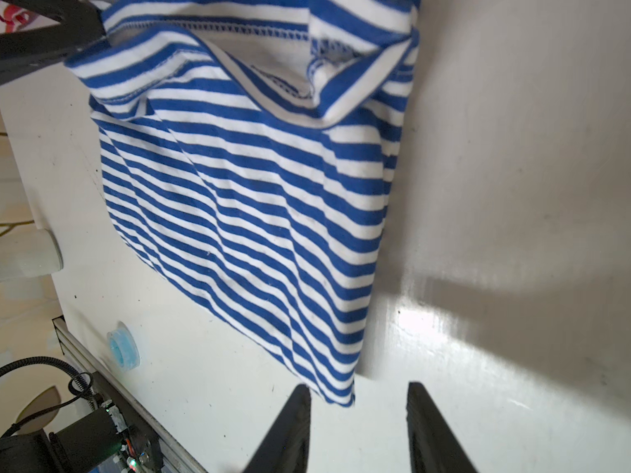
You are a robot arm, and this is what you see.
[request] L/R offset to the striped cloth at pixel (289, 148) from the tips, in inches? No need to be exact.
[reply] 1 inch to the left
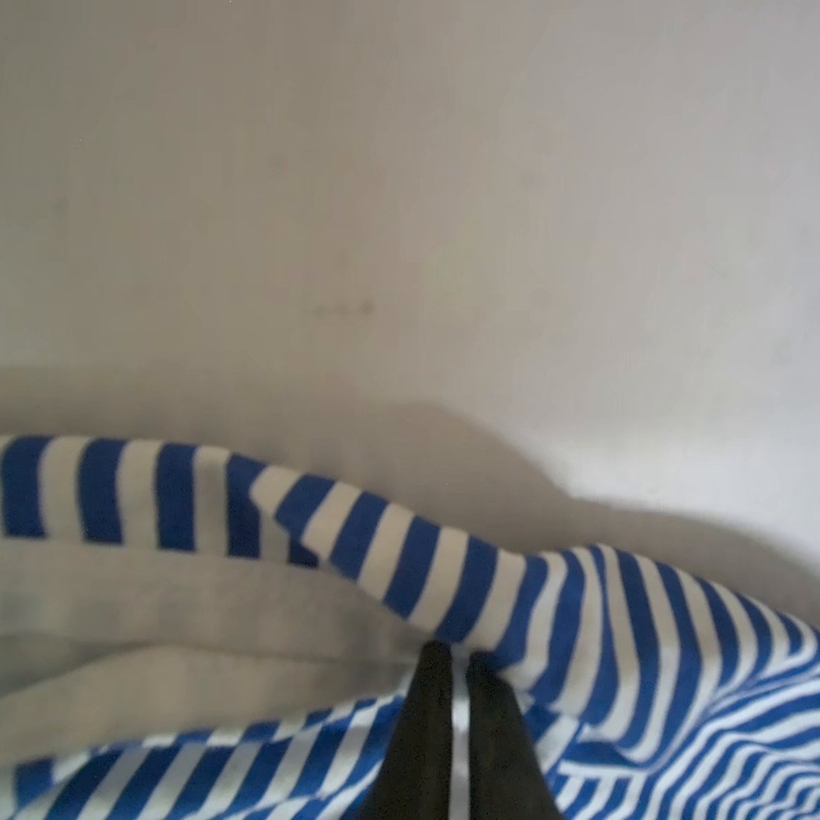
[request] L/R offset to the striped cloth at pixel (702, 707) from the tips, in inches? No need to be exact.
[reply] 2 inches to the right
